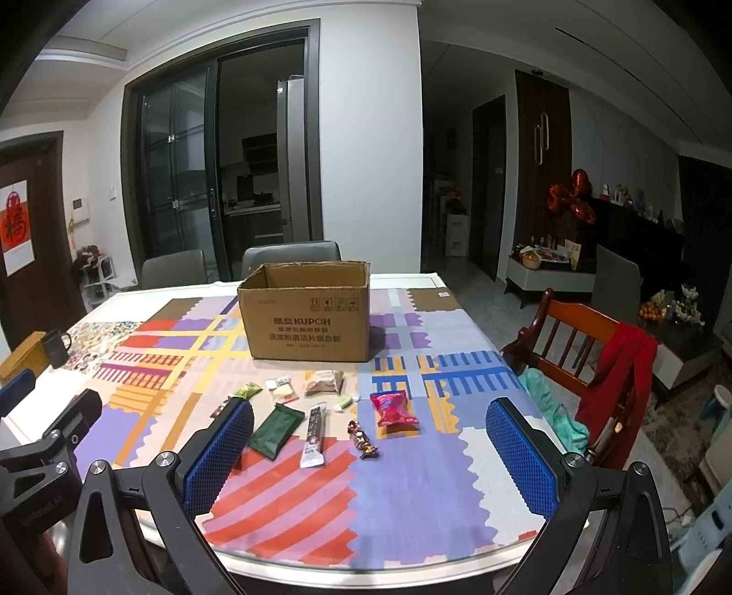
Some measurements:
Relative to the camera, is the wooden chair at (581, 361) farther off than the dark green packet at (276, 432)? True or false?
True
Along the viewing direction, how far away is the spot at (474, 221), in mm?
3393
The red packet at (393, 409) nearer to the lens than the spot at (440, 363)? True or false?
True
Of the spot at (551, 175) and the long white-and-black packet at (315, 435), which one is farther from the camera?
spot at (551, 175)
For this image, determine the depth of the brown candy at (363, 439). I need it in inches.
13.7
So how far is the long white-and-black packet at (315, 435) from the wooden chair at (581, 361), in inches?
26.2
